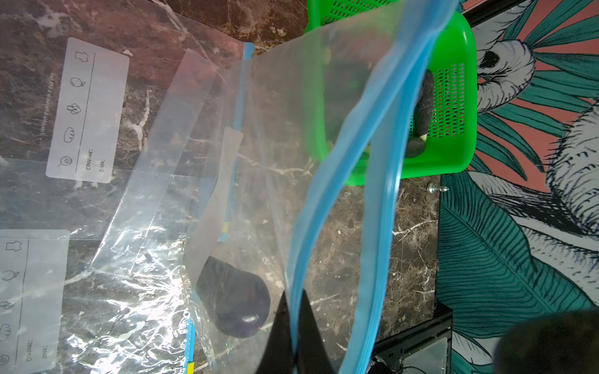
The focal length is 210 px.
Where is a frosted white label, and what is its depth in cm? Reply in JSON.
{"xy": [96, 68], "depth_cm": 23.1}
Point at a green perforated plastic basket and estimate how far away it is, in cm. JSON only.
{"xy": [448, 155], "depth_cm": 42.4}
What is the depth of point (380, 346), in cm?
44.5
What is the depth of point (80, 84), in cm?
22.5
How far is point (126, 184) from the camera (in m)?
0.246
